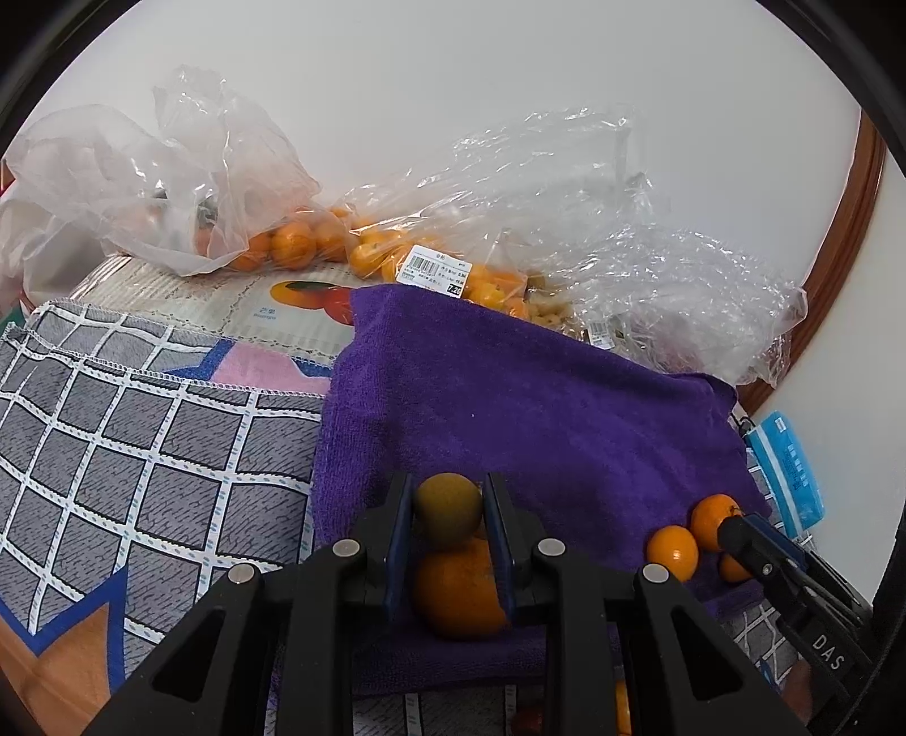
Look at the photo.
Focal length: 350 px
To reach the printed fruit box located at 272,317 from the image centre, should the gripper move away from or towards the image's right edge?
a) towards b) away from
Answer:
b)
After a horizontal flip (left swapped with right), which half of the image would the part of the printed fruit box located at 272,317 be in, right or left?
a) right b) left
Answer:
a)
